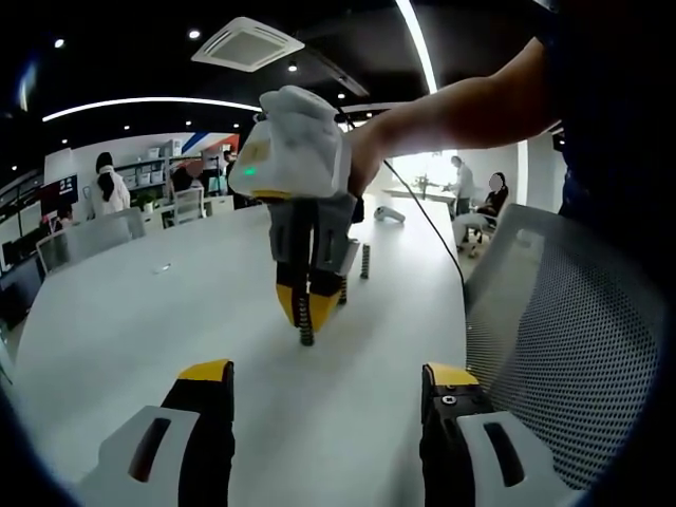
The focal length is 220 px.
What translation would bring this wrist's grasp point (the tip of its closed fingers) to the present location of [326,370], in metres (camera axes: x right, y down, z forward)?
(-0.010, 0.045, 0.082)

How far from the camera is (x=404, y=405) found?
154mm

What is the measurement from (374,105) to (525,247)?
5910 mm

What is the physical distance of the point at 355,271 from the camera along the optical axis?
0.414m

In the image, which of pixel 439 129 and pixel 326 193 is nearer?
pixel 326 193

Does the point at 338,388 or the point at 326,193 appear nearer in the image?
the point at 326,193

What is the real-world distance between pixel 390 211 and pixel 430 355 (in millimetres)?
725

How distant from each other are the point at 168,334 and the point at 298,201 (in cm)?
24.0

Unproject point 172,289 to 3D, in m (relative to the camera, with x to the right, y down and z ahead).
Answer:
(-0.299, 0.052, 0.335)

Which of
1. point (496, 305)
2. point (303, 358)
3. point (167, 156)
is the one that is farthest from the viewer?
point (167, 156)

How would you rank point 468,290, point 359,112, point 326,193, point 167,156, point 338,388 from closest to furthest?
point 326,193, point 338,388, point 468,290, point 167,156, point 359,112

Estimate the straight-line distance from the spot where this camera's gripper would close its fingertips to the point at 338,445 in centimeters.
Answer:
7.5

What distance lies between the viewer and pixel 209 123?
4125mm

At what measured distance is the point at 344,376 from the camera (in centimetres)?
18.9

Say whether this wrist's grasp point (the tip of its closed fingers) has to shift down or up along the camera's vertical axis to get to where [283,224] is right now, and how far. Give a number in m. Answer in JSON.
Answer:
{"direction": "up", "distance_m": 0.093}

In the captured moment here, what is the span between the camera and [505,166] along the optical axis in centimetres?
349.3

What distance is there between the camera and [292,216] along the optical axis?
0.195 metres

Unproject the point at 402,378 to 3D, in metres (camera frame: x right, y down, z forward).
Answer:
(0.064, 0.109, 0.182)

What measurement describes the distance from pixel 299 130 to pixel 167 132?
5805 millimetres

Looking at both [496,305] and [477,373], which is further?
[496,305]

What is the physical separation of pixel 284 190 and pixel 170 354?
226 mm

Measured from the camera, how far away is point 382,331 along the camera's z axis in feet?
0.826

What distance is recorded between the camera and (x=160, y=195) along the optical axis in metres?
3.675

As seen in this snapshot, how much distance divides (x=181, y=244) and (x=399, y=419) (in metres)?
0.760

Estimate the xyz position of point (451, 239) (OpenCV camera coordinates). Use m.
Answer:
(0.372, -0.072, 0.639)

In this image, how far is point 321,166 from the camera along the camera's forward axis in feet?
0.430

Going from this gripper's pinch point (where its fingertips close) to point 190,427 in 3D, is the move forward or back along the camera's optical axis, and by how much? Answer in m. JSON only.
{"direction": "back", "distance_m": 0.071}
